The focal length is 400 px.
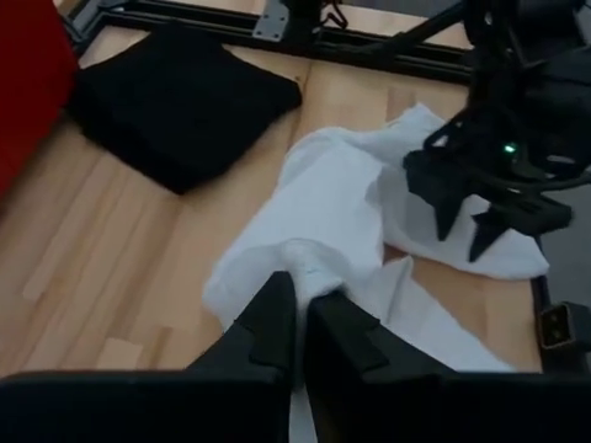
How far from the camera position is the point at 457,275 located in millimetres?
502

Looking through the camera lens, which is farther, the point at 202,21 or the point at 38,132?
the point at 202,21

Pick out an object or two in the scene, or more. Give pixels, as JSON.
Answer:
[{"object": "white garment", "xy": [303, 257]}]

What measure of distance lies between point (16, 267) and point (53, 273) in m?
0.046

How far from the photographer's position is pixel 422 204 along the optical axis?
49.2cm

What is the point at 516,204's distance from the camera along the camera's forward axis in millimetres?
381

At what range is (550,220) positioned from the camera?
14.37 inches

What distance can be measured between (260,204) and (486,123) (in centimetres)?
27.8

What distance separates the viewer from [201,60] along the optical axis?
2.083 ft

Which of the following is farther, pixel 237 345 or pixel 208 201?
pixel 208 201

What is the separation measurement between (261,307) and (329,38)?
72.5 cm

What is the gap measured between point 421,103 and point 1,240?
0.638 metres

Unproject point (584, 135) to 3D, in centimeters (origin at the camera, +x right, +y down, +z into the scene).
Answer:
(22.3, -6.6, 32.3)

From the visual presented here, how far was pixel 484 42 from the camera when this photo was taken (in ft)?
1.183

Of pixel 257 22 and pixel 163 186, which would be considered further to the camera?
pixel 257 22

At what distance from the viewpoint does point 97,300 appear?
0.438 metres

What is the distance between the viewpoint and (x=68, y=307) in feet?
1.411

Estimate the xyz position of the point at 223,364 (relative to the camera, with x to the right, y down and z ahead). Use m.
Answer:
(-0.011, 0.022, 0.059)
